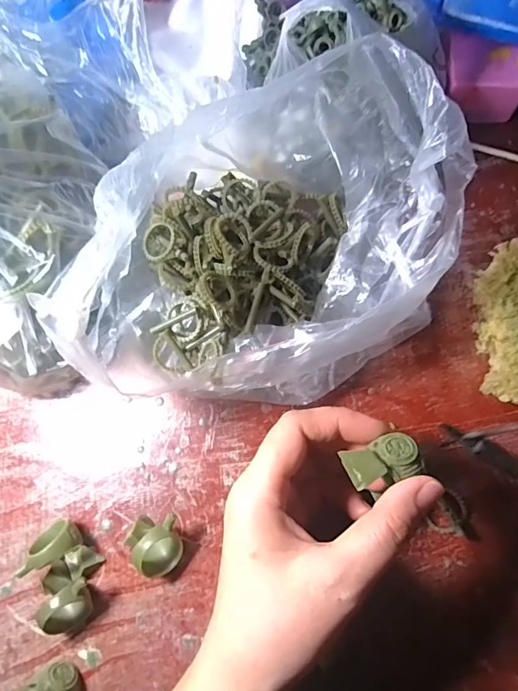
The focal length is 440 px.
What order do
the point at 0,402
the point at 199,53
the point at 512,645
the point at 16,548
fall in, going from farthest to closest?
the point at 199,53
the point at 0,402
the point at 16,548
the point at 512,645

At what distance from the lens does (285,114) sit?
0.910 ft

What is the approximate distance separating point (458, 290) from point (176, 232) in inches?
7.44

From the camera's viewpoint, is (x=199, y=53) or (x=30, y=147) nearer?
(x=30, y=147)

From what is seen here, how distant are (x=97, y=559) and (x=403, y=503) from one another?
180mm

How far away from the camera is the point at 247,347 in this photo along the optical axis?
0.259 m

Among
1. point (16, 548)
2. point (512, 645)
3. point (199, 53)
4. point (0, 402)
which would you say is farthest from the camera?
point (199, 53)

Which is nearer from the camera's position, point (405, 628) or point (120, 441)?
point (405, 628)

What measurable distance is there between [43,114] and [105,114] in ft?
0.190

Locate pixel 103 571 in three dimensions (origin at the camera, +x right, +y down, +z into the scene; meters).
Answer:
(-0.091, 0.132, 0.260)

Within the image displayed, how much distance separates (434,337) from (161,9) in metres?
0.352

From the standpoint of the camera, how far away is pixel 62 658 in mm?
247

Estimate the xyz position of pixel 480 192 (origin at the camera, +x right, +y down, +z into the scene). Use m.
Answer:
(0.160, -0.110, 0.321)

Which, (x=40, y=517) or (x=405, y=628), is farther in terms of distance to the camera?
(x=40, y=517)

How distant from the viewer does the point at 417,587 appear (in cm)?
24.8

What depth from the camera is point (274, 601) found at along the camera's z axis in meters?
0.178

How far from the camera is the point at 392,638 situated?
0.240 metres

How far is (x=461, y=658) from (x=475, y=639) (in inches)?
0.48

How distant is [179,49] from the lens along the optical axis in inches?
14.10

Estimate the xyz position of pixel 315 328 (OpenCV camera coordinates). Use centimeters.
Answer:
(3.1, -0.9, 24.6)

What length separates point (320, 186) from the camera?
0.280m

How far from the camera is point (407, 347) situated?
28.8 cm

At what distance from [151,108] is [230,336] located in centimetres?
17.8
